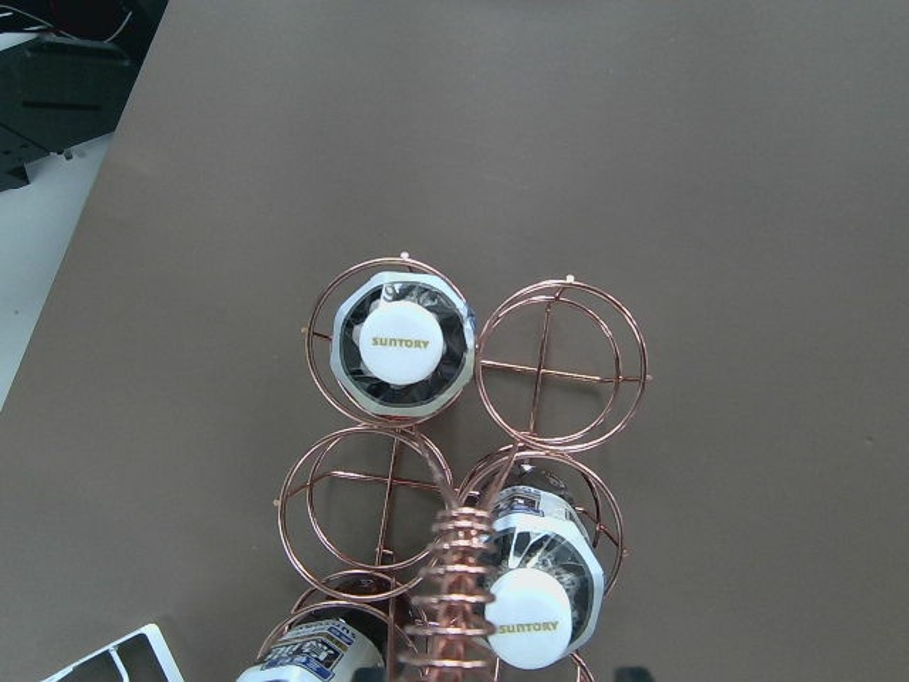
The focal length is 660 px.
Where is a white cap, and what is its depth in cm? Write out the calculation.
Position in the image: (529, 611)
Opposite edges: (487, 618), (571, 618)
Size in pixels = 571 − 487 = 84 px
True size ≈ 3.0 cm
Distance from the camera = focal length × true size / size in pixels = 660 × 3.0 / 84 = 23.6 cm
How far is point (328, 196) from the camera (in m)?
0.461
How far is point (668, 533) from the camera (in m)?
0.438
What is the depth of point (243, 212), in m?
0.462
